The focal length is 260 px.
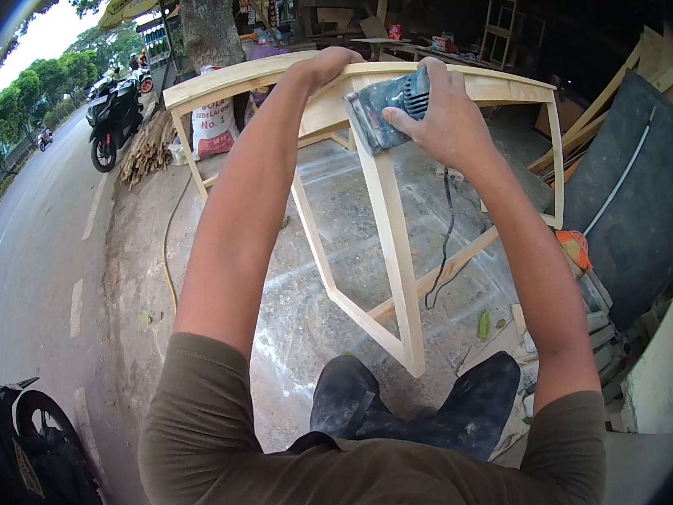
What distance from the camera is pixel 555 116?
742 mm

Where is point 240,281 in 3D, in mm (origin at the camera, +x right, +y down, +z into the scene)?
(-88, 26, 224)

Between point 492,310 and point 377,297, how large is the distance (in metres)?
0.554

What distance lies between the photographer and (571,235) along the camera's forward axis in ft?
3.965

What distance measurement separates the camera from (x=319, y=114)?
1.533ft

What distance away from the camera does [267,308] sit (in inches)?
41.43

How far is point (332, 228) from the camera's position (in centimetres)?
134.1

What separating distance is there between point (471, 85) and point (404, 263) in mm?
449

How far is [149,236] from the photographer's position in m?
1.321

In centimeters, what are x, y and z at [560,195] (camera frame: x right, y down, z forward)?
(110.5, -28.2, 89.8)

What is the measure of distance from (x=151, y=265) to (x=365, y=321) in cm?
118.4

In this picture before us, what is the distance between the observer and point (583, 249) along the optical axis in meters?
1.114

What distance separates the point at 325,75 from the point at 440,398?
103.3 centimetres

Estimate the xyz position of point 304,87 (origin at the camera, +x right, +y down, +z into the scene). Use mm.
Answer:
(-44, -219, 292)

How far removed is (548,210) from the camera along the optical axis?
153.5 cm

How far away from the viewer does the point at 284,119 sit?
0.275 meters

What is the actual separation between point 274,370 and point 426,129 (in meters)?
0.931

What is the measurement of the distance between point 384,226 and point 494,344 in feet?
2.919
